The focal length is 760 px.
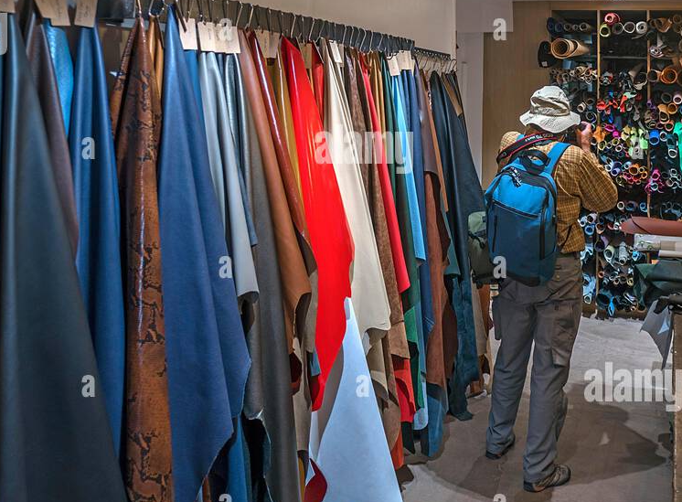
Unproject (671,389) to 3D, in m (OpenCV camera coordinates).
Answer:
(0.87, 0.36, 2.00)

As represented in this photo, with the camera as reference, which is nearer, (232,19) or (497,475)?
(232,19)

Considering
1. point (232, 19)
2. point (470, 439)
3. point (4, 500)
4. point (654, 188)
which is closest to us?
point (4, 500)

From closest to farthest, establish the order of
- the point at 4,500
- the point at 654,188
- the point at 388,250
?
the point at 4,500 < the point at 388,250 < the point at 654,188

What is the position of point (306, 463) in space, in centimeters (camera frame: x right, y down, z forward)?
(-11, 67, 248)

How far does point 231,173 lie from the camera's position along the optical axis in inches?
78.8

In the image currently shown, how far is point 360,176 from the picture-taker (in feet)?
8.92

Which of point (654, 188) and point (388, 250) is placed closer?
point (388, 250)

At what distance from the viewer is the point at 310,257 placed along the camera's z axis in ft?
7.29

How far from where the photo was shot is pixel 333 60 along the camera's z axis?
2.68 metres

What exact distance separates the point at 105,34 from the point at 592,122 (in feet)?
16.3

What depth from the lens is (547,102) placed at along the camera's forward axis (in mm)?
3089

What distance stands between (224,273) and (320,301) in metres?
0.54

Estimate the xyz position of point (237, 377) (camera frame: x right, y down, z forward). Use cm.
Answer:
(-26, 31, 195)

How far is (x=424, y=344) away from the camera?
3.30m

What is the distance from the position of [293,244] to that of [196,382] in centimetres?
49

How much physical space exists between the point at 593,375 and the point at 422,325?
5.98 feet

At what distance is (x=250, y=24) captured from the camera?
90.2 inches

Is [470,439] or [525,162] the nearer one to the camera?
[525,162]

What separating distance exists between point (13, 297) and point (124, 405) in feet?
1.28

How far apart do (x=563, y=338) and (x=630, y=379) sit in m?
1.77

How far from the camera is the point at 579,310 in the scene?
316 centimetres

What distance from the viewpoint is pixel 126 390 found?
172cm
